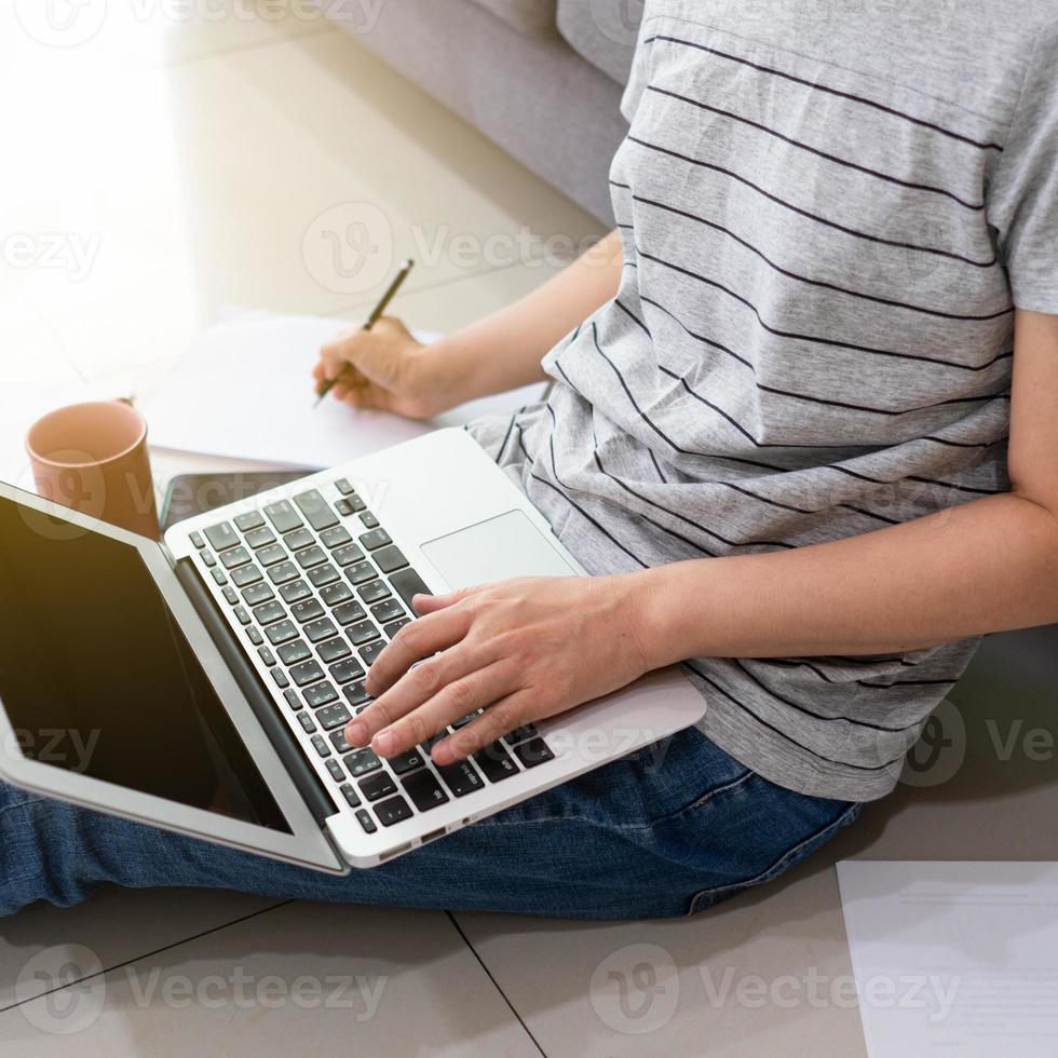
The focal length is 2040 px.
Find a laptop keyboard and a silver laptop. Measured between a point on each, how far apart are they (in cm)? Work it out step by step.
Laptop keyboard: pixel (334, 639), depth: about 105.5 cm
Silver laptop: pixel (245, 652), depth: about 105.6 cm
Offset across the image: about 4.6 cm
Depth offset = 105.6 - 105.5 = 0.1 cm
Distance = sqrt(offset across the image^2 + depth offset^2) = sqrt(4.6^2 + 0.1^2) = 4.6 cm
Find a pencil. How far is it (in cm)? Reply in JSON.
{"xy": [368, 324], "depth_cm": 138.6}
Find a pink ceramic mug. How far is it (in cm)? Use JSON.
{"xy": [97, 463], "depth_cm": 115.8}
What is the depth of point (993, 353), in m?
0.934
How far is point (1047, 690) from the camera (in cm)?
127.0
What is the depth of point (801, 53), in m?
0.948
